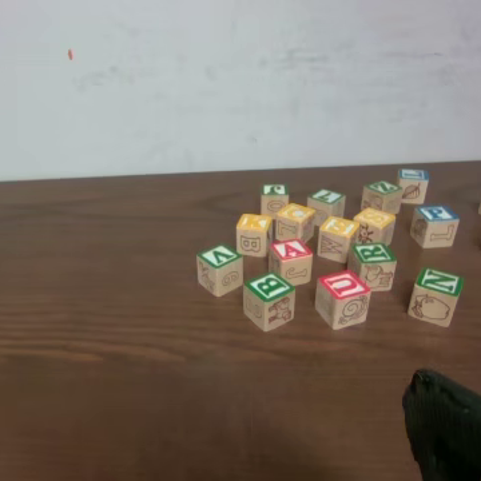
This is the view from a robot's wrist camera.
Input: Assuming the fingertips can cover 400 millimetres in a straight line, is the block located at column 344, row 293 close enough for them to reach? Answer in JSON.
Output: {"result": true}
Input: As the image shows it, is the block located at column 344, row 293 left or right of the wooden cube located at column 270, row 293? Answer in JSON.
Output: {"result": "right"}
